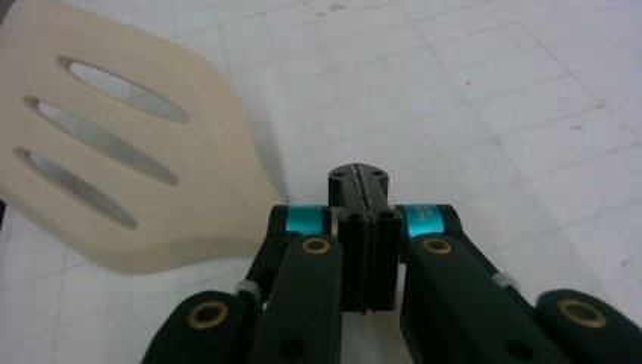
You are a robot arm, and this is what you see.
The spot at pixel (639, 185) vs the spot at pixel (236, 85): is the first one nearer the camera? Yes.
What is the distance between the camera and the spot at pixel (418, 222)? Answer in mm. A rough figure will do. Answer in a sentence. The spot at pixel (418, 222) sits 81 mm from the camera.
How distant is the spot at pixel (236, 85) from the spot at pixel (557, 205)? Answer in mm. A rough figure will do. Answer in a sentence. distance from the spot at pixel (557, 205) to the spot at pixel (236, 85) is roughly 136 mm
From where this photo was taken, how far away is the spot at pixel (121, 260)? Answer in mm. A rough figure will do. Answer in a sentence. Along the camera's viewing axis, the spot at pixel (121, 260) is 114 mm out.
